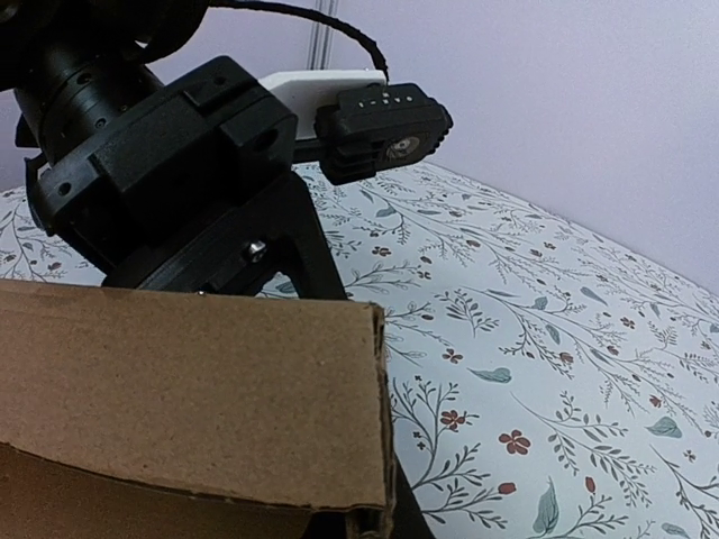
Say how far the surface at column 436, row 217 is from the surface at column 475, row 484. Report lengths in inches. Answer: 12.2 inches
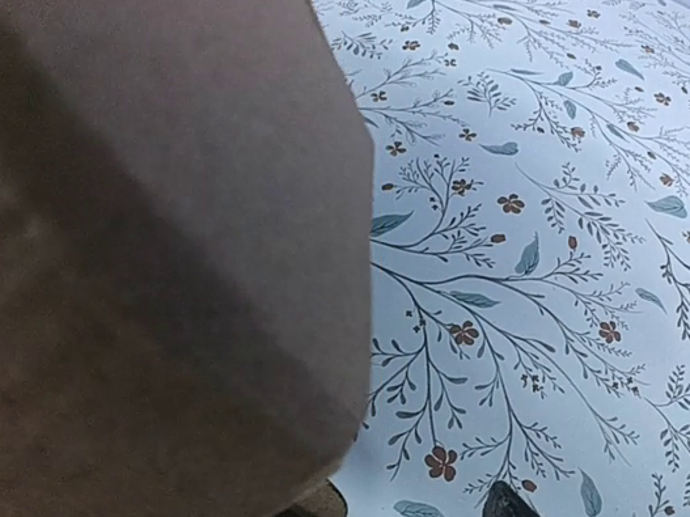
Say how far the surface at column 681, row 71 is from the surface at column 668, row 503. Report lengths in inches. Answer: 15.0 inches
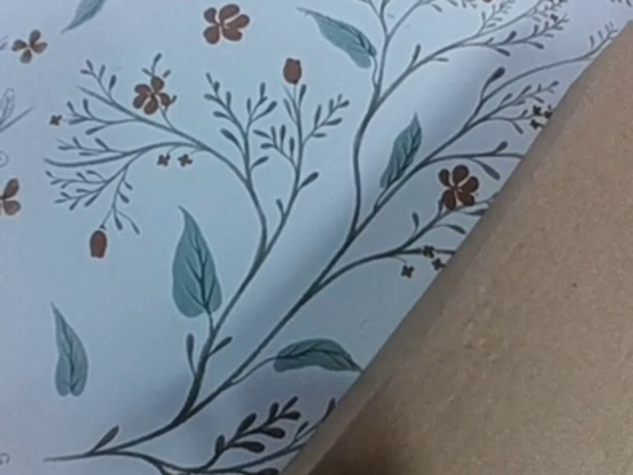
Say how far the surface at column 421, row 209 is from the surface at column 196, row 68. Report lengths in inches. Answer: 3.4 inches
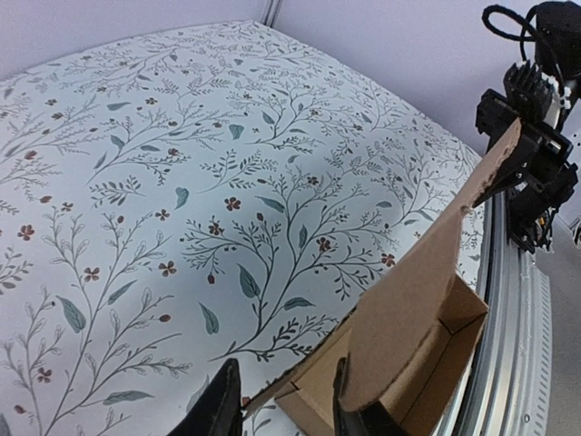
Say how far the surface at column 119, row 76 is from the surface at column 287, row 253. Report lengths in inches. Answer: 14.3 inches
